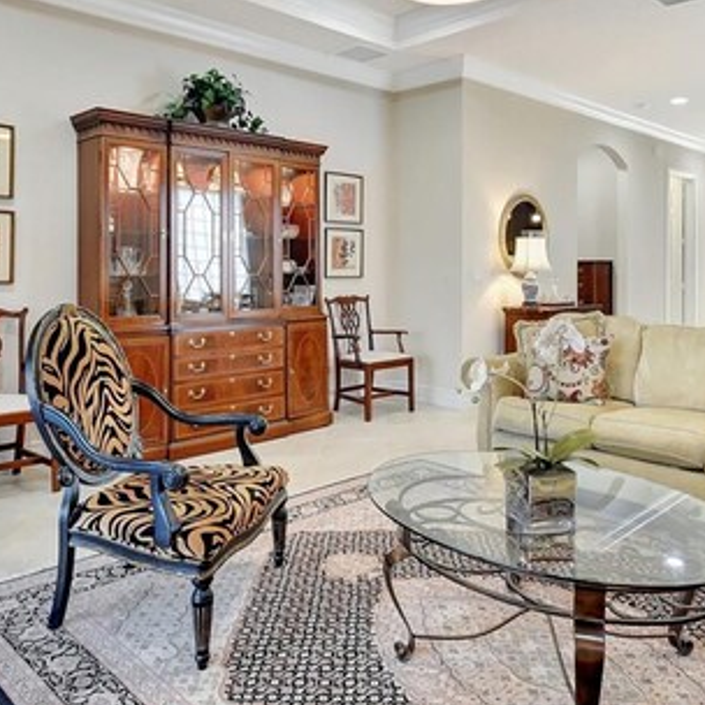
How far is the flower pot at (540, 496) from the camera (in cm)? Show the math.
Edges: (505, 500), (575, 500)
Actual size ≈ 21.3 cm
Apparent size = 575 - 505 = 70 px
Focal length ≈ 690 px
Depth = focal length * actual size / apparent size = 690 * 21.3 / 70 = 210.0 cm
